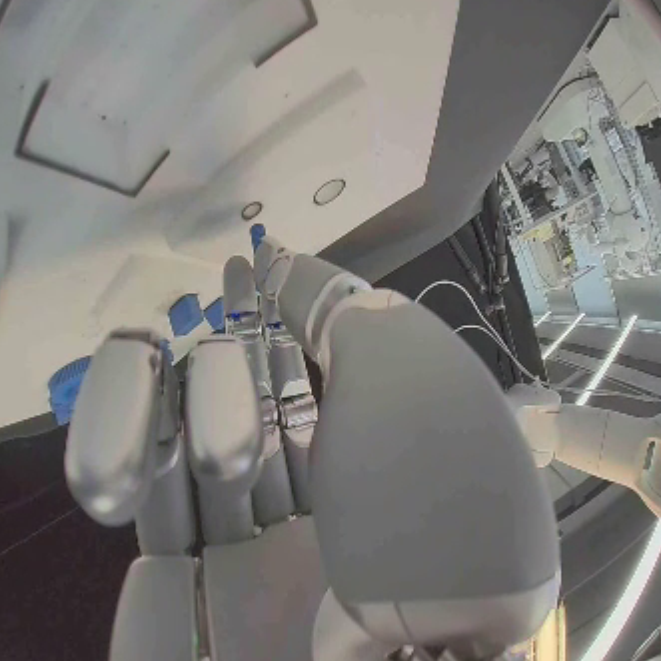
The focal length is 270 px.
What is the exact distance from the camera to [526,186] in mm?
2654

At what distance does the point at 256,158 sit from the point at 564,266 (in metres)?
3.687

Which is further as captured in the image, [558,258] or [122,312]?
[558,258]

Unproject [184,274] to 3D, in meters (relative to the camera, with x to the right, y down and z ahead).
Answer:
(-0.089, -0.028, 0.151)

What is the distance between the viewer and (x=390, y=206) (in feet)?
0.827

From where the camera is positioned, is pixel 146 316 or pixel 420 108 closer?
pixel 420 108

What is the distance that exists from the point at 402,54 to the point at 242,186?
0.277ft

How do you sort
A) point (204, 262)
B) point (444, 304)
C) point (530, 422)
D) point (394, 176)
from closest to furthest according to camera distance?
1. point (204, 262)
2. point (394, 176)
3. point (530, 422)
4. point (444, 304)

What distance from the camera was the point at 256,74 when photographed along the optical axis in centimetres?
7.1

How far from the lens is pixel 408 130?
0.146m

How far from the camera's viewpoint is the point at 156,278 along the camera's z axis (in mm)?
136

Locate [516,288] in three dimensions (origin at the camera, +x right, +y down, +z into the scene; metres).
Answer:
(0.929, -0.182, 1.162)

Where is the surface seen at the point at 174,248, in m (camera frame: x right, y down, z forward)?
(-0.080, -0.035, 0.125)

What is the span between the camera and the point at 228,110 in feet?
0.250

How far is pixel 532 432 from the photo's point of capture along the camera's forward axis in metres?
0.374

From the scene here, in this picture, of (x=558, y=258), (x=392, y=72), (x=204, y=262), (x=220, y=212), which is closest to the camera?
(x=392, y=72)

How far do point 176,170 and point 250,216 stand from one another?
0.057 meters

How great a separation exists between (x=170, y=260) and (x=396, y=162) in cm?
15.4

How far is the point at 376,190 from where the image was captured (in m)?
0.201

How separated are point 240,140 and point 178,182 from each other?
2.7cm

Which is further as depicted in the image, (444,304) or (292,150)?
(444,304)

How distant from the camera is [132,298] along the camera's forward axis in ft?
0.442

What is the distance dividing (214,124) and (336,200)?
0.111 m
